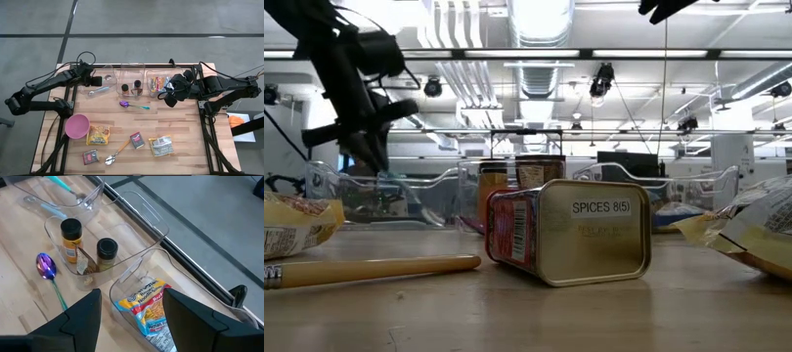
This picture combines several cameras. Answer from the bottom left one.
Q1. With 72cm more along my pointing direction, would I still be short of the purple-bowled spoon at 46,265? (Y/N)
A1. N.

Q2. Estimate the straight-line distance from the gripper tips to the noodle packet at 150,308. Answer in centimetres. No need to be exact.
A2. 26cm.

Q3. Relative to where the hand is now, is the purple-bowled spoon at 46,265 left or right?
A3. Left.

